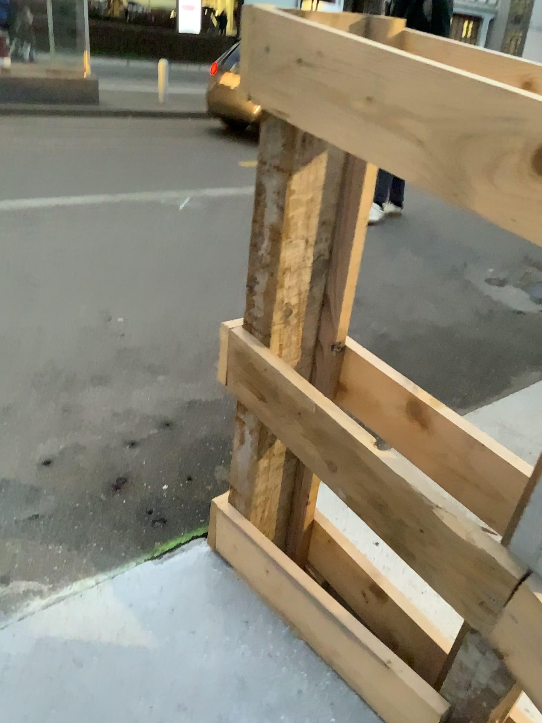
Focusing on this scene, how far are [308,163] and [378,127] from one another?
0.68 ft

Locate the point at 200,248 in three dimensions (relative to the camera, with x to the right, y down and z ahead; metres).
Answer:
(-0.42, -0.63, 3.58)

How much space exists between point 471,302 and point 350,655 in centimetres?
238

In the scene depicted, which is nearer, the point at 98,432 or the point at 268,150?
the point at 268,150

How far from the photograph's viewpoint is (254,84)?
35.1 inches

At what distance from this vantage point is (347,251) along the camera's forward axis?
1022mm

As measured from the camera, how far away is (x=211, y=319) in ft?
8.87

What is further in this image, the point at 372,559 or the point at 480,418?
the point at 480,418

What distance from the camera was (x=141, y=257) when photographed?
3.38m

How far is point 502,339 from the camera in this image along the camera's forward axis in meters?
2.66

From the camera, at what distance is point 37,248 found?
344cm

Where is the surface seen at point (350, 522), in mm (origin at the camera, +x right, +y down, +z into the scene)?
(196, 413, 1465)

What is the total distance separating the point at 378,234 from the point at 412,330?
150 cm

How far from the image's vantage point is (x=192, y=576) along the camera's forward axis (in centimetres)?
131

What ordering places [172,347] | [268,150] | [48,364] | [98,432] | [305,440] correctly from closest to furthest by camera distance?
[268,150]
[305,440]
[98,432]
[48,364]
[172,347]

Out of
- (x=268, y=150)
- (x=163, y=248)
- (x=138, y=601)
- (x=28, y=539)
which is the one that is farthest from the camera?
(x=163, y=248)

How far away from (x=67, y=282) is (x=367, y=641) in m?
2.41

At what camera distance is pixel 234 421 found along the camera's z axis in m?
1.20

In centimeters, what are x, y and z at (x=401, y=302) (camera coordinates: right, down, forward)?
(66, -26, 302)

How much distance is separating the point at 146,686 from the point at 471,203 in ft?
3.15

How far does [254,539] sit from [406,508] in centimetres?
46

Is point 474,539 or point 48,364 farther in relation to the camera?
point 48,364

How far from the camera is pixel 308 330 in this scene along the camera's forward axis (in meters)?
1.12
